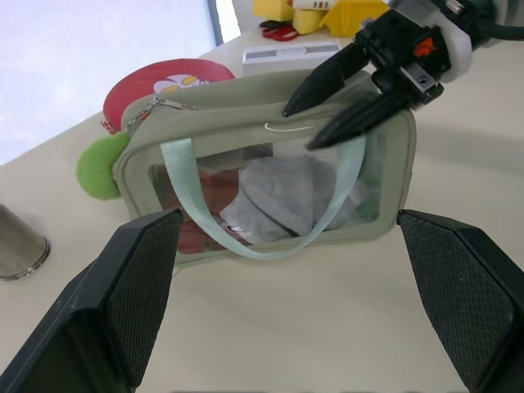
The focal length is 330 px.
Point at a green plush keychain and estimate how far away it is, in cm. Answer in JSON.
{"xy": [99, 165], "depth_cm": 24.4}
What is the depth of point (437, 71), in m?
0.210
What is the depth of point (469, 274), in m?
0.068
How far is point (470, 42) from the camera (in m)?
0.196
